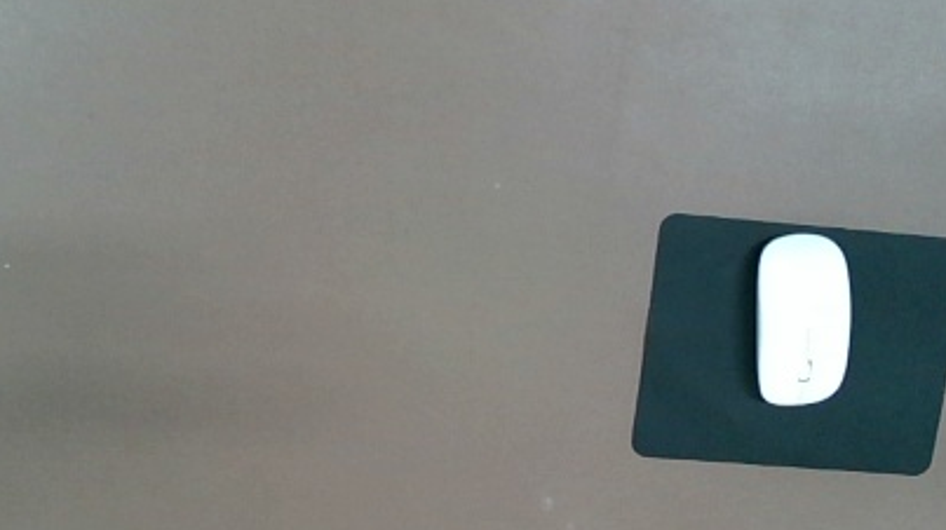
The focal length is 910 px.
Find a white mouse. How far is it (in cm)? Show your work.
Pixel: (801, 270)
Endpoints: (803, 235), (803, 404)
Apparent size = 404 - 235 = 169 px
Actual size: about 10.7 cm
Depth = focal length * actual size / apparent size = 910 * 10.7 / 169 = 57.6 cm
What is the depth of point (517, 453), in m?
0.598
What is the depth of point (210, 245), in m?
0.565
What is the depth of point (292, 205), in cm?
56.2
